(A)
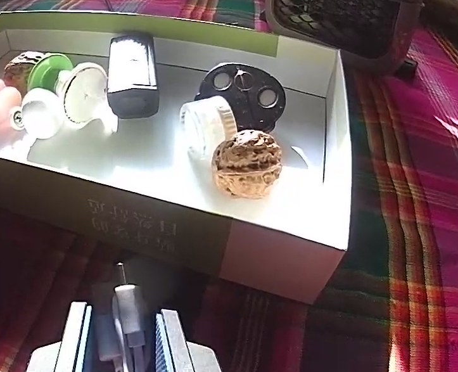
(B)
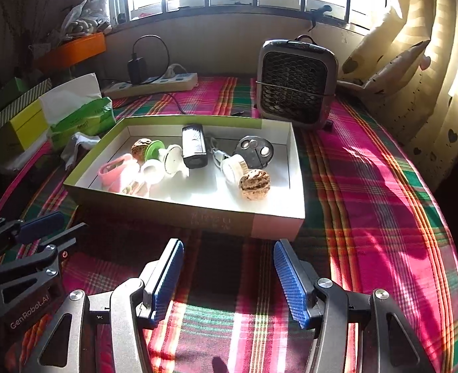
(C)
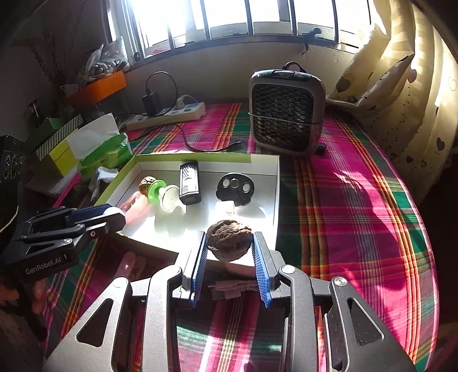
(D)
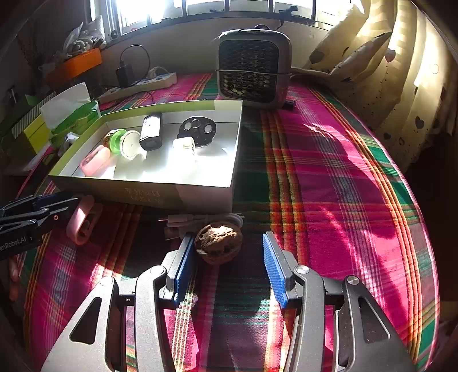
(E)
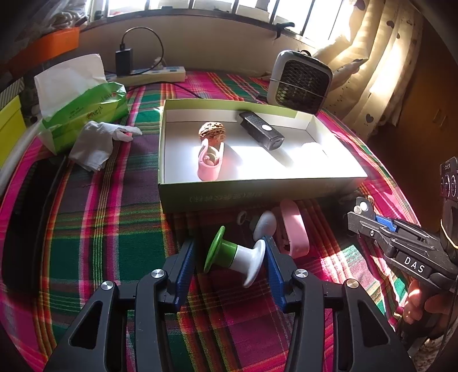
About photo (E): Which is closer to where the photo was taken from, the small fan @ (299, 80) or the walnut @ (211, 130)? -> walnut
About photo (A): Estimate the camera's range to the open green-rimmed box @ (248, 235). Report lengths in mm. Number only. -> 124
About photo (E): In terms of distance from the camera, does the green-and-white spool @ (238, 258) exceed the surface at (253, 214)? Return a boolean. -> False
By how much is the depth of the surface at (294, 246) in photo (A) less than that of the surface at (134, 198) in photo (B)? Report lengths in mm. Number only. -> 32
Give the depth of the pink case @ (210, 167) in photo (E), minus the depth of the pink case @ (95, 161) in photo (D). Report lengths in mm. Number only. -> -27
